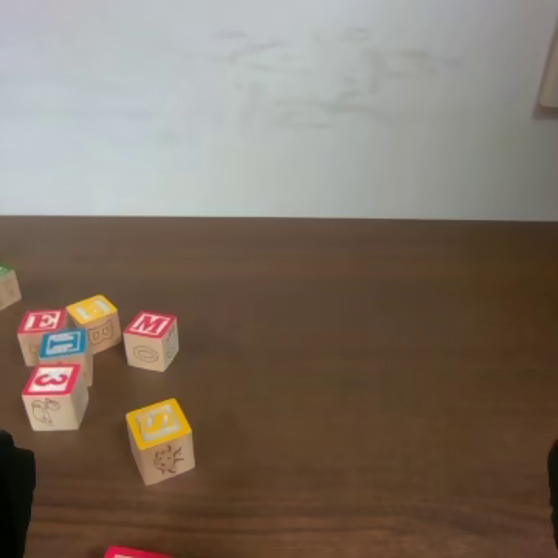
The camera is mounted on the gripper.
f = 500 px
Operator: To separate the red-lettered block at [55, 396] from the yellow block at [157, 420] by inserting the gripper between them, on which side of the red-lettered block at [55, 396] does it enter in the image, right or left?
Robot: Right.
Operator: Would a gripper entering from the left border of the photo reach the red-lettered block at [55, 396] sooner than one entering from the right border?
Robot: Yes.
